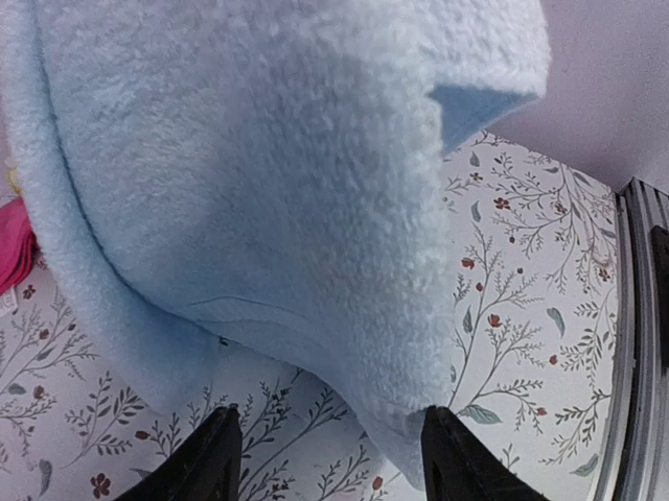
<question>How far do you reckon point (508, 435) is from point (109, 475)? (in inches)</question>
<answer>approx. 10.1in</answer>
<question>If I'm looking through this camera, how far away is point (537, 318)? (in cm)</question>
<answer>approx. 24.6cm</answer>
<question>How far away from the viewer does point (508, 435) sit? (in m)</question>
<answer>approx. 0.188m</answer>
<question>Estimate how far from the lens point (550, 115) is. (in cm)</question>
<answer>approx. 42.1cm</answer>
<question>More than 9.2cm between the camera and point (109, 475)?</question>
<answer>yes</answer>
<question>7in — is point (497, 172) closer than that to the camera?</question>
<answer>no</answer>
